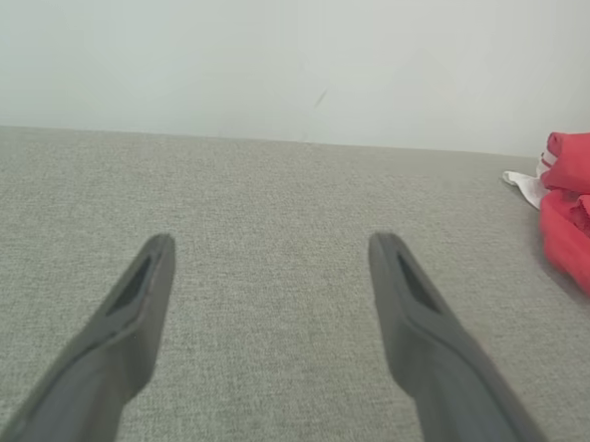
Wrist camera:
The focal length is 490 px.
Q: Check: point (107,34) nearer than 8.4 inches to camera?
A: No
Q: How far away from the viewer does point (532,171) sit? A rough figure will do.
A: It's about 0.47 metres away.
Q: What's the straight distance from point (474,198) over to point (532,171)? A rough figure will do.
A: approx 0.11 metres
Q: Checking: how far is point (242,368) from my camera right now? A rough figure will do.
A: It's about 0.21 metres away.
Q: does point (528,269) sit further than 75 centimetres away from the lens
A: No
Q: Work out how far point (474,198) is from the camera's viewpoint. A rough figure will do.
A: The depth is 0.40 metres.
